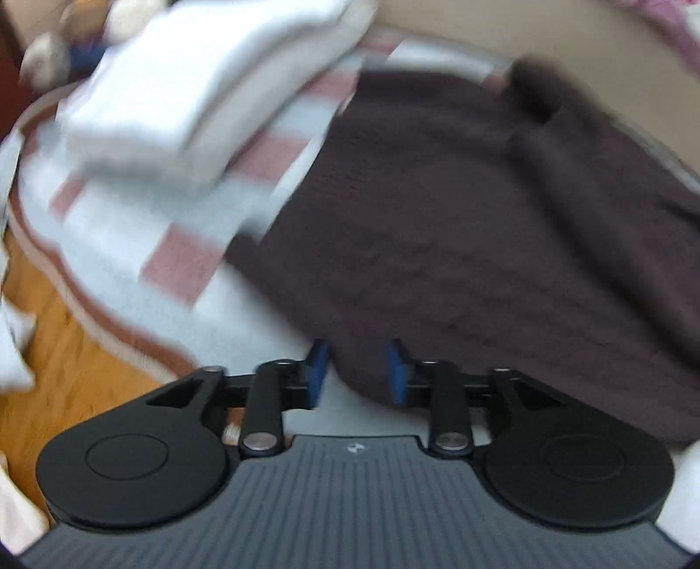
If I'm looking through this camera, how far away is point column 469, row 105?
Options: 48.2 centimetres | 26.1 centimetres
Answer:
26.1 centimetres
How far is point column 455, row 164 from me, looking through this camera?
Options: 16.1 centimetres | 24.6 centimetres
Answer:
24.6 centimetres
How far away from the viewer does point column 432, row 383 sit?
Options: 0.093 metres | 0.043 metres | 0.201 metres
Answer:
0.093 metres
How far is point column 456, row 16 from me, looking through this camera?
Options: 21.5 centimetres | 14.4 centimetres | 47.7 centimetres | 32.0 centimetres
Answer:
32.0 centimetres
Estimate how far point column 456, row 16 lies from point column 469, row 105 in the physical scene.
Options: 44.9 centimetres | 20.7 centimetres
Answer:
20.7 centimetres
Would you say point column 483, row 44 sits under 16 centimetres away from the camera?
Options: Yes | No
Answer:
No
